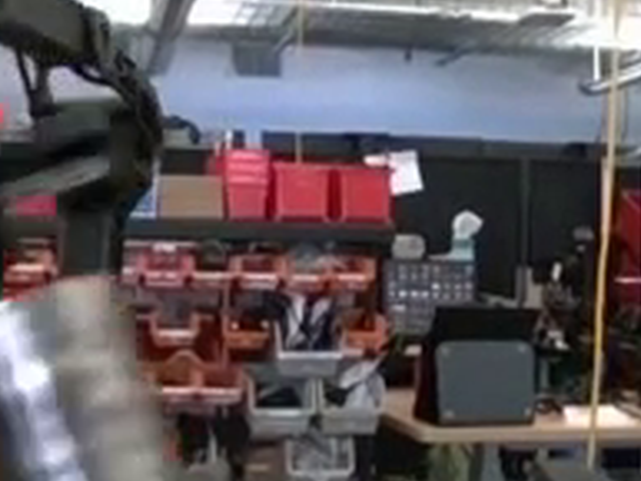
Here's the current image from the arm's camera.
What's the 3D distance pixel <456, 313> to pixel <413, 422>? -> approx. 0.3 meters
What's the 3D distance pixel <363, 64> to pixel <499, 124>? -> approx. 0.7 meters
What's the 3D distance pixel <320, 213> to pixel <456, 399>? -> approx. 0.5 meters
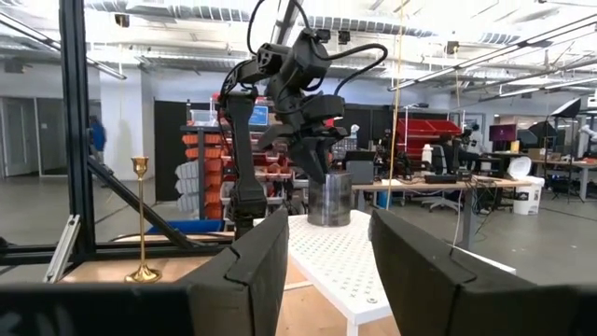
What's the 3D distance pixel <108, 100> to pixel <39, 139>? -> approx. 1.4 meters
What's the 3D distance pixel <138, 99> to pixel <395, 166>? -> approx. 4.2 meters
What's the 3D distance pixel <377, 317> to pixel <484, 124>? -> approx. 5.9 meters
